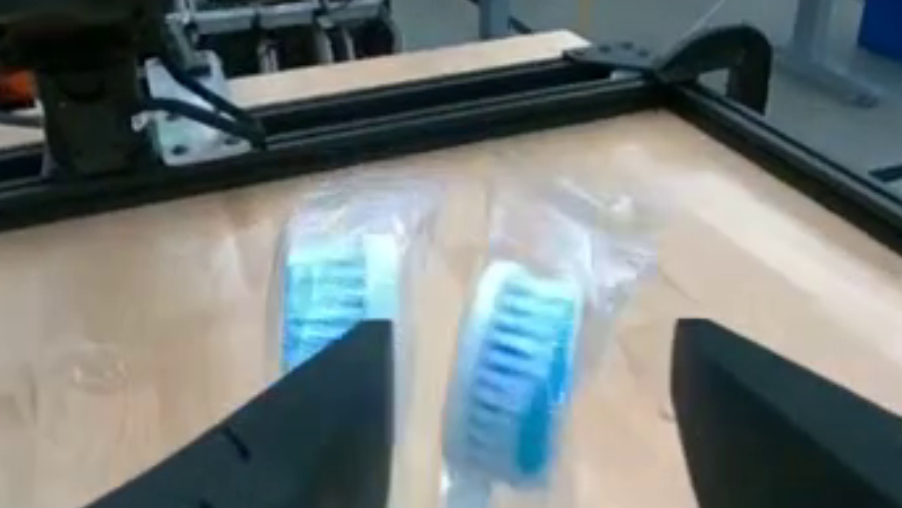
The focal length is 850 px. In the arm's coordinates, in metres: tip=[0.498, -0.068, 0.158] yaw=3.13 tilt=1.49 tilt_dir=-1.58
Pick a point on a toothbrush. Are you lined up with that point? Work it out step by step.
Toothbrush: pixel (514, 375)
Spot straight below the gripper: (533, 448)
Offset right in the picture ≈ -0.002 m
Offset up in the picture ≈ 0.008 m
Picture right, in the arm's axes = (cos(yaw), sin(yaw)) = (cos(3.13), sin(3.13)) = (-1.000, 0.012)
Picture up, in the arm's axes = (-sin(yaw), cos(yaw)) = (-0.012, -1.000)
Move = offset right · picture right + offset up · picture up = -0.002 · (-1.000, 0.012) + 0.008 · (-0.012, -1.000) = (0.002, -0.008) m
Goal = tip + move = (0.498, -0.068) + (0.002, -0.008) = (0.500, -0.076) m
Distance to move = √(0.002² + (-0.008)²) = 0.008 m
Lined up (within 0.02 m)? 0.008 < 0.02, so yes
